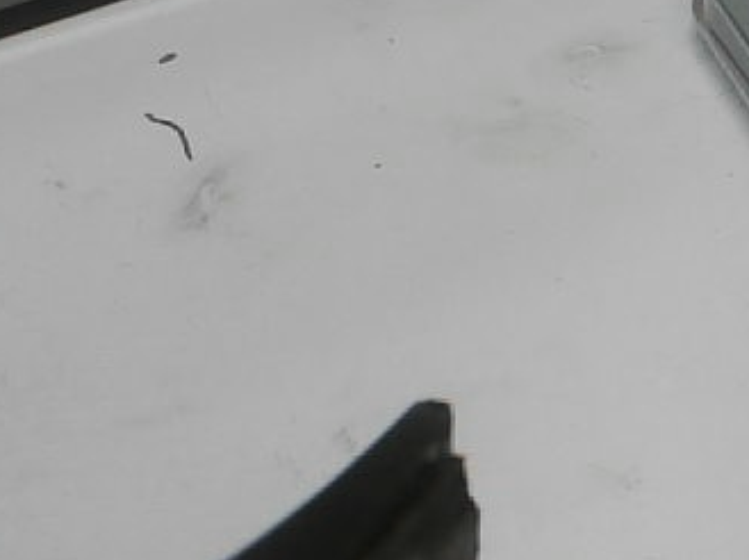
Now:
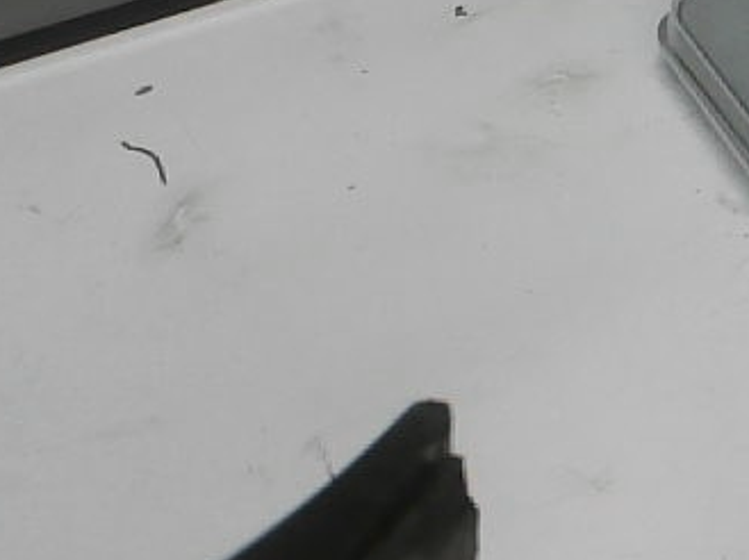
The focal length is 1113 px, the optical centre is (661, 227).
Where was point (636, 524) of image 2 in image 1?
[663, 526]
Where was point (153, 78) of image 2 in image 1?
[177, 45]
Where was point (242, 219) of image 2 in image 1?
[267, 197]
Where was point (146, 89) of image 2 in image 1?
[170, 57]
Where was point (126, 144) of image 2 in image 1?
[150, 116]
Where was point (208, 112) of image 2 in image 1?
[232, 82]
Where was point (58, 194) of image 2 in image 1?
[82, 168]
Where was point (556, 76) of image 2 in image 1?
[587, 47]
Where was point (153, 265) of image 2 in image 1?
[179, 244]
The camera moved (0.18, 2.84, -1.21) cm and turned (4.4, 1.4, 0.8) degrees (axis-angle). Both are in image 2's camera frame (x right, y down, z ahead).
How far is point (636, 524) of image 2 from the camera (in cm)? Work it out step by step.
Match in image 1: (663, 526)
Lens distortion: small
Corrected for the turn = (663, 526) rotated by (-4.4, -1.4, -0.8) degrees = (640, 620)
Parallax in y = 620 − 524 = 96 px
Pixels from centre = 620 − 227 = 393 px
Depth = (focal length × move down − pixels from centre × move ahead) ÷ parallax = (1113 × 2.84 − 393 × (-1.21)) ÷ 96 = (3160.92 − (-475.53)) ÷ 96 = 3636.45 ÷ 96 = 37.9 cm
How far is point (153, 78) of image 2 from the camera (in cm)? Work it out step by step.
Match in image 1: (177, 45)
Lens distortion: small
Corrected for the turn = (177, 45) rotated by (-4.4, -1.4, -0.8) degrees = (147, 137)
Parallax in y = 137 − 78 = 59 px
Pixels from centre = 137 − 227 = -90 px
Depth = (focal length × move down − pixels from centre × move ahead) ÷ parallax = (1113 × 2.84 − (-90) × (-1.21)) ÷ 59 = (3160.92 − 108.9) ÷ 59 = 3052.02 ÷ 59 = 51.7 cm
